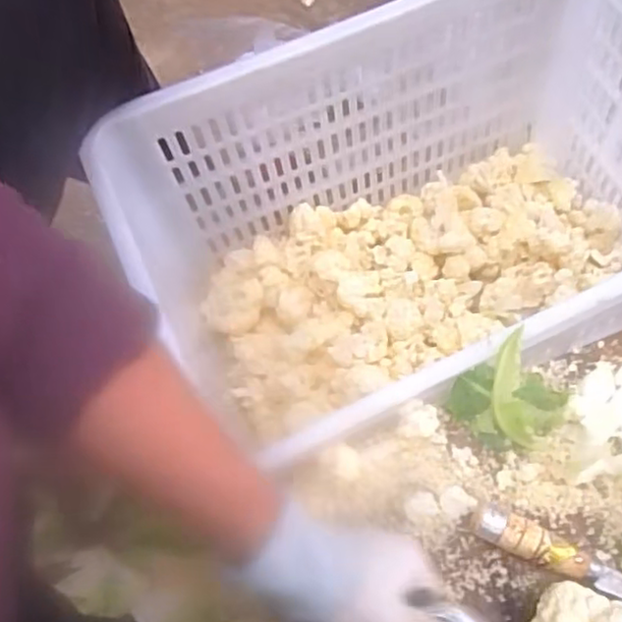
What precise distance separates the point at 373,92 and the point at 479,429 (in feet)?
1.300

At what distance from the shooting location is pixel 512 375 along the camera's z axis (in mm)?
468

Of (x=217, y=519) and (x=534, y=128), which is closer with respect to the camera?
(x=217, y=519)

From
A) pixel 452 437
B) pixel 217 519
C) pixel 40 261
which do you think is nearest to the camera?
pixel 40 261

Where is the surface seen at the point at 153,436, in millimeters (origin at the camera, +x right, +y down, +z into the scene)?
(-78, 65, 347)

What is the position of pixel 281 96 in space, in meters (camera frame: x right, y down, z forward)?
(-0.024, -0.200, 0.676)

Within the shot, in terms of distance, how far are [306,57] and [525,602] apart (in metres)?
0.504

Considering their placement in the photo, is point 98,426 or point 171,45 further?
point 171,45

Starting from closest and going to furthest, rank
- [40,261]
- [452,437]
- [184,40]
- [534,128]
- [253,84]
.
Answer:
1. [40,261]
2. [452,437]
3. [253,84]
4. [534,128]
5. [184,40]

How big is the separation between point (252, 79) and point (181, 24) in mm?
505

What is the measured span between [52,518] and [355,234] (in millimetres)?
471

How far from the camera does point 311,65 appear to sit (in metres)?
0.658

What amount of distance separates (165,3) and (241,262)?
0.484 meters

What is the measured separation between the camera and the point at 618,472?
1.510 ft

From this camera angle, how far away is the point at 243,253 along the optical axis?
0.839 meters

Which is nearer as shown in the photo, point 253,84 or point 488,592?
point 488,592

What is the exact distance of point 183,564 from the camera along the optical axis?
737 millimetres

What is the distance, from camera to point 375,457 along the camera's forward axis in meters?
0.496

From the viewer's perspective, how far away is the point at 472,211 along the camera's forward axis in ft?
2.715

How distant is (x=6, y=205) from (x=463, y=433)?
333 mm

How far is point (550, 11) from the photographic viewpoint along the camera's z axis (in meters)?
0.731

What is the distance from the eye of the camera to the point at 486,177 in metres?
0.858

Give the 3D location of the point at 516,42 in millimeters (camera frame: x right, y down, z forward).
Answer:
(229, -293, 761)
